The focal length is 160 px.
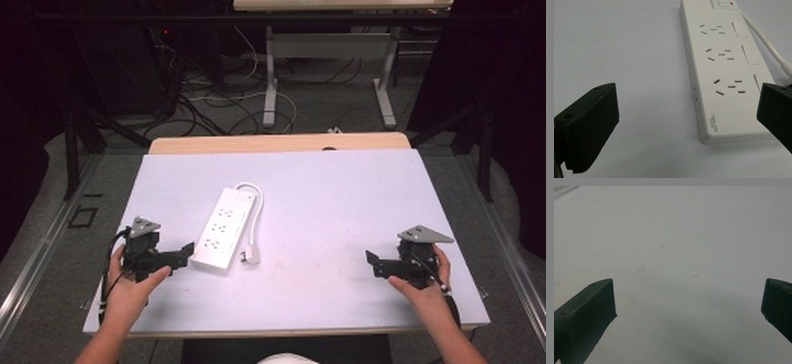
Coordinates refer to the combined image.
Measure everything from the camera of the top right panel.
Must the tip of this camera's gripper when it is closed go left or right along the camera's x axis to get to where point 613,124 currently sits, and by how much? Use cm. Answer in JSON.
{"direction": "left", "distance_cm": 4.6}

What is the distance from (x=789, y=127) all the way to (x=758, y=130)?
71 millimetres

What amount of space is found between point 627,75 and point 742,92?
0.129 metres

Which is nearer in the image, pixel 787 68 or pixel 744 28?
pixel 787 68

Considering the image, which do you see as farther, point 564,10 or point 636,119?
point 564,10

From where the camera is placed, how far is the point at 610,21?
23.7cm

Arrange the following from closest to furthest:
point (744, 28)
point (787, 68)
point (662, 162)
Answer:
point (662, 162), point (787, 68), point (744, 28)

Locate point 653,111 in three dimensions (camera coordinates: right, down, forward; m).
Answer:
(-0.021, 0.024, 0.170)

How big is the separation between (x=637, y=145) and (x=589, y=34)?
0.544ft

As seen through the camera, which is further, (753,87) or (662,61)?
(662,61)

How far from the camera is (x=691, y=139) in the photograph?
15.8 centimetres

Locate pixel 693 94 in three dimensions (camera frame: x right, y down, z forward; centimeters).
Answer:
(2.3, 0.6, 18.0)

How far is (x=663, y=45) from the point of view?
0.724 feet

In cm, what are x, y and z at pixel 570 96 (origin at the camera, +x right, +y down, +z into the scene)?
(-10.8, 0.8, 17.2)

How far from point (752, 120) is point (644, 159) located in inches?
4.12

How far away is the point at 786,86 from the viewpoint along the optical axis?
0.195m

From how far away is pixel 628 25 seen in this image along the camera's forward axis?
0.236m

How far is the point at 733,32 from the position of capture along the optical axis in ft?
0.686

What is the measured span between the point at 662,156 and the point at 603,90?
0.301 ft

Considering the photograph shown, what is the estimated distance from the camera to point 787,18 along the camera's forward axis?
277mm

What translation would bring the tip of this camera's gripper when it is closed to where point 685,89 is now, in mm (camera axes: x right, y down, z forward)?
(2, -6, 75)

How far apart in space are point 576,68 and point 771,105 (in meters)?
0.199

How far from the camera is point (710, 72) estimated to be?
0.562 ft

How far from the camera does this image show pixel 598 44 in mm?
213

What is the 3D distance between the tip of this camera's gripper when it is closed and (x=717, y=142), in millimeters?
67

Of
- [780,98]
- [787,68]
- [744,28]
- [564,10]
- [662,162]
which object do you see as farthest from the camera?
[564,10]

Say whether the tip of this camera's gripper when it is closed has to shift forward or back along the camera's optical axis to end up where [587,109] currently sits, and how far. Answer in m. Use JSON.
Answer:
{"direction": "back", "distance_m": 0.043}
